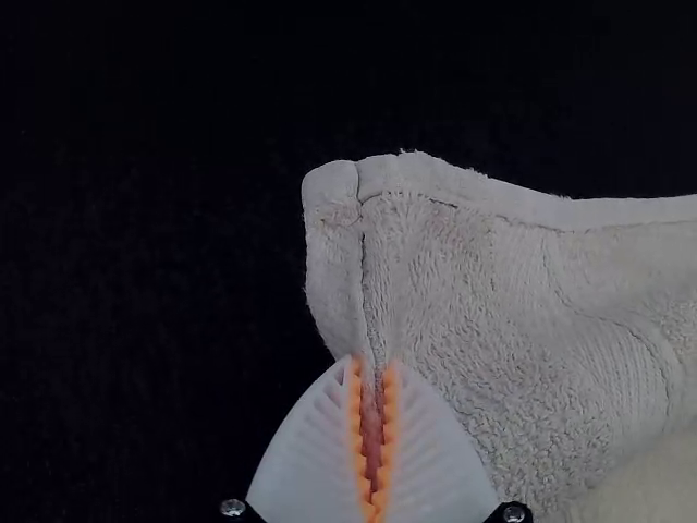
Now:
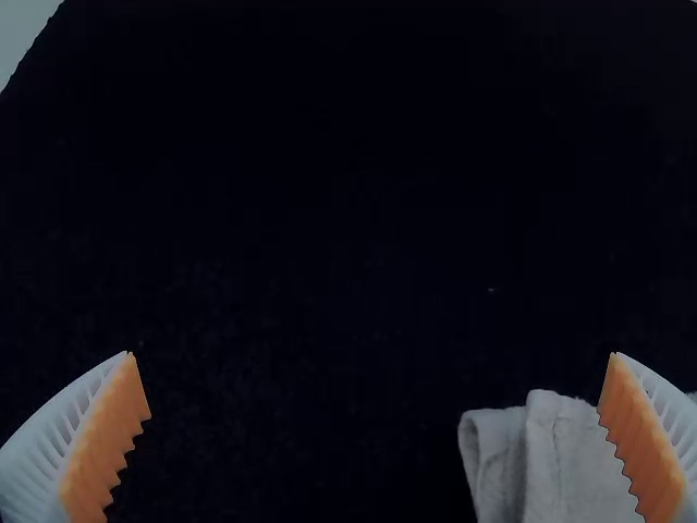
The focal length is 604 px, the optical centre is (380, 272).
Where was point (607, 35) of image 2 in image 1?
out of view
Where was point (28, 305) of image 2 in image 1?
out of view
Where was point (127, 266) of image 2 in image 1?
out of view
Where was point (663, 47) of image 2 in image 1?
out of view
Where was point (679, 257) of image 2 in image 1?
[609, 163]
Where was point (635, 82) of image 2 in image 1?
out of view
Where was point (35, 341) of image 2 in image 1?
out of view
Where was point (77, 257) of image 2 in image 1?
out of view
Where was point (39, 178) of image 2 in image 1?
out of view
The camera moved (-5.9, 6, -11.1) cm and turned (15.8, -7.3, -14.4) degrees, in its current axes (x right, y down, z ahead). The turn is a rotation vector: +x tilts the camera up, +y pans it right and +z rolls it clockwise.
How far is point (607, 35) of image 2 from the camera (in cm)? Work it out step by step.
Same point in image 1: out of view, so can't triangulate
Depth: about 51.7 cm
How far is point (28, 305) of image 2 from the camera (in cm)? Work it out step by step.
Same point in image 1: out of view, so can't triangulate
Depth: about 24.3 cm
